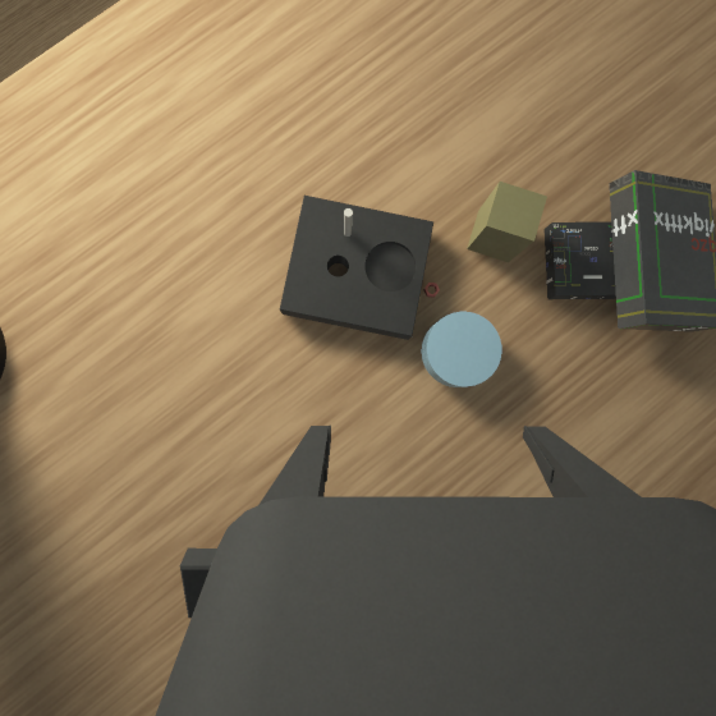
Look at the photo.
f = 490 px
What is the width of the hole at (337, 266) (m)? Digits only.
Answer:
0.015
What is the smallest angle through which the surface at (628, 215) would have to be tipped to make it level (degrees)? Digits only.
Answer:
73
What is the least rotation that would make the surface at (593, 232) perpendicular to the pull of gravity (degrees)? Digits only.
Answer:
0
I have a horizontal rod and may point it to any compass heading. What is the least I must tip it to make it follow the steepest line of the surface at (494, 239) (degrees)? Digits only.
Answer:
90
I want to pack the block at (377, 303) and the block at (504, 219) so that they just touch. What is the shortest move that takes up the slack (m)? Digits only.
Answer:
0.030
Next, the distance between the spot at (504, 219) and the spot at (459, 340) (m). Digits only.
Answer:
0.083
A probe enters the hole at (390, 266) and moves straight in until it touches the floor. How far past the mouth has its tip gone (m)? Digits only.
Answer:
0.005
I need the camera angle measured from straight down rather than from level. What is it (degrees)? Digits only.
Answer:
5
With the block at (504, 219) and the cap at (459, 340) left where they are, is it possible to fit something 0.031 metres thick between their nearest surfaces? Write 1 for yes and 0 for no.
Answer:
1
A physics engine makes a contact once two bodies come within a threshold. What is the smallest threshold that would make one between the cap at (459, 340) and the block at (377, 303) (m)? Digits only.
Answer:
0.011
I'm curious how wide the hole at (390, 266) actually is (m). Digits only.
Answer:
0.035
